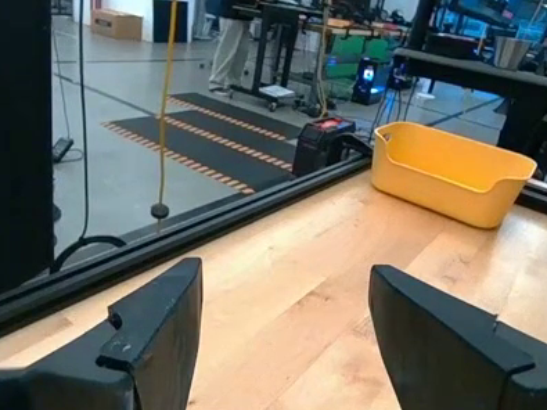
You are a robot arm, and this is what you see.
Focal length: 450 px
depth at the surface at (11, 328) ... 0.3 m
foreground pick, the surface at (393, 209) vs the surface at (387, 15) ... the surface at (393, 209)
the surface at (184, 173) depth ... 2.8 m
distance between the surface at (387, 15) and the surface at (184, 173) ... 3.0 m
